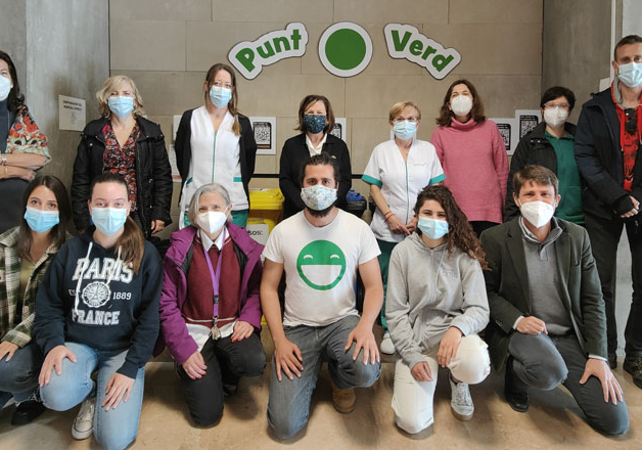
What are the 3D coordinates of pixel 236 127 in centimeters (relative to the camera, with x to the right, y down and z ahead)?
(-55, -64, 334)

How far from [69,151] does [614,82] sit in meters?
3.91

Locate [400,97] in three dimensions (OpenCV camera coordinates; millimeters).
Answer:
(746, -1198, 4811)

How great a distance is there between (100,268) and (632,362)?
10.1ft

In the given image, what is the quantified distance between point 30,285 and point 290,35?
327 cm

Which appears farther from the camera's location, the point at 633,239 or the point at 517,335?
the point at 633,239

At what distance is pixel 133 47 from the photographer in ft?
15.6

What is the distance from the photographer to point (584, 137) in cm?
312

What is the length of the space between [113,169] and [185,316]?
116 centimetres

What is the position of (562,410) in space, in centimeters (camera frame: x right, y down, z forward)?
(125, 96, 260)

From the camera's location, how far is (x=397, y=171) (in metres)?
3.35

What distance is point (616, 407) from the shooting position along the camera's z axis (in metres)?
2.35

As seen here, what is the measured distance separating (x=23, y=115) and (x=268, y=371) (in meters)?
2.09

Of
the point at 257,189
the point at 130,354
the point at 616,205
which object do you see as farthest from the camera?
the point at 257,189

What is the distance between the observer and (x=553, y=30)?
455cm

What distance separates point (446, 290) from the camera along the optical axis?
2591mm

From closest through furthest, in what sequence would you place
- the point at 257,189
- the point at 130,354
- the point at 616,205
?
the point at 130,354, the point at 616,205, the point at 257,189

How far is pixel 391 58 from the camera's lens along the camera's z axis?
478cm

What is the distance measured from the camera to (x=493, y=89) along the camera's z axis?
4.80 m

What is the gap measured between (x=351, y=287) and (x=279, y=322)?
0.42m

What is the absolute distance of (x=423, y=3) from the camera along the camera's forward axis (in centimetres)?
476

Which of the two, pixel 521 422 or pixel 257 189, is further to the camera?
pixel 257 189

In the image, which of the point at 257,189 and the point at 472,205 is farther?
the point at 257,189
